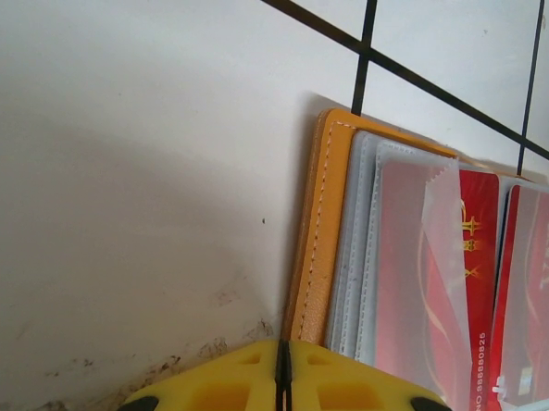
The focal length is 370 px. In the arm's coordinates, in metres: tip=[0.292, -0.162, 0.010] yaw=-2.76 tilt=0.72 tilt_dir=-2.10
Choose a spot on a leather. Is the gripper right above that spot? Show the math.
Leather: at (308, 305)
Going straight down, the gripper lands at: (278, 354)
Error right in the image ≈ 0.005 m
Error up in the image ≈ 0.014 m
Image right, in the arm's axes = (cos(yaw), sin(yaw)) = (cos(-2.76), sin(-2.76)) = (-0.928, -0.372)
Image up, in the arm's axes = (-sin(yaw), cos(yaw)) = (0.372, -0.928)
Move = error right * image right + error up * image up = 0.005 * (-0.928, -0.372) + 0.014 * (0.372, -0.928) = (0.001, -0.015) m
Goal = tip + move = (0.292, -0.162) + (0.001, -0.015) = (0.293, -0.177) m
Length of the move = sqrt(0.001^2 + (-0.015)^2) = 0.015 m
Lined up (within 0.02 m)? 0.015 < 0.02, so yes
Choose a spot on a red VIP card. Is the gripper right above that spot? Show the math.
Red VIP card: at (541, 230)
Going straight down, the gripper lands at: (278, 354)
Error right in the image ≈ 0.111 m
Error up in the image ≈ 0.030 m
Image right, in the arm's axes = (cos(yaw), sin(yaw)) = (cos(-2.76), sin(-2.76)) = (-0.928, -0.372)
Image up, in the arm's axes = (-sin(yaw), cos(yaw)) = (0.372, -0.928)
Move = error right * image right + error up * image up = 0.111 * (-0.928, -0.372) + 0.030 * (0.372, -0.928) = (-0.092, -0.069) m
Goal = tip + move = (0.292, -0.162) + (-0.092, -0.069) = (0.200, -0.231) m
Length of the move = sqrt((-0.092)^2 + (-0.069)^2) = 0.115 m
Lined up (within 0.02 m)? 0.115 >= 0.02, so no
